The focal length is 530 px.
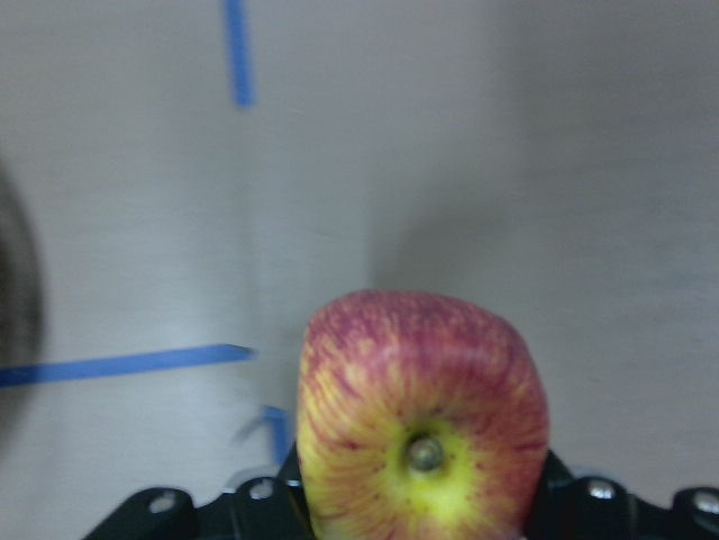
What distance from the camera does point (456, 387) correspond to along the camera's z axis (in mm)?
111

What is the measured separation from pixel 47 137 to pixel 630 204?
0.979 feet

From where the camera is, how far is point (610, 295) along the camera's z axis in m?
0.27

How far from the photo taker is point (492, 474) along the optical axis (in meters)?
0.12

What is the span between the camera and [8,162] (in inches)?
10.47

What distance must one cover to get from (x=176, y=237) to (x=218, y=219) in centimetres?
2.3

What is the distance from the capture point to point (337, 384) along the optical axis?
0.11 m

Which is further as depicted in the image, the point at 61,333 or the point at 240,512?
the point at 61,333

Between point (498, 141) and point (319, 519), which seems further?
point (498, 141)

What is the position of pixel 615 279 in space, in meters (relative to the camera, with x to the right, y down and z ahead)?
(0.128, 0.005, 0.272)

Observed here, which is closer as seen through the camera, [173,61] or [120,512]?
[120,512]

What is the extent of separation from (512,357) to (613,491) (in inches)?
1.32

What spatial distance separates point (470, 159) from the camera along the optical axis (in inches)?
10.46

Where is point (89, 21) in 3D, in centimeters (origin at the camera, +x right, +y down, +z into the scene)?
(-13.8, -12.2, 25.7)

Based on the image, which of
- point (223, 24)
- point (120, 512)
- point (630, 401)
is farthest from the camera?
point (630, 401)

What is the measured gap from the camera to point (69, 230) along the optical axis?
10.61 inches

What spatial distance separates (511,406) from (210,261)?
7.82 inches

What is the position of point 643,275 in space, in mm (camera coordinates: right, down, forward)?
(142, 3, 272)

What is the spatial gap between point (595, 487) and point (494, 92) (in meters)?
0.20

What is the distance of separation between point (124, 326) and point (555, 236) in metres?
0.23

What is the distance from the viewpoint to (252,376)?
280 mm

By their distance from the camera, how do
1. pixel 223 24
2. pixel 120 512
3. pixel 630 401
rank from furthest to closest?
pixel 630 401, pixel 223 24, pixel 120 512

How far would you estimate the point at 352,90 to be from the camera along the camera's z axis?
0.26 metres
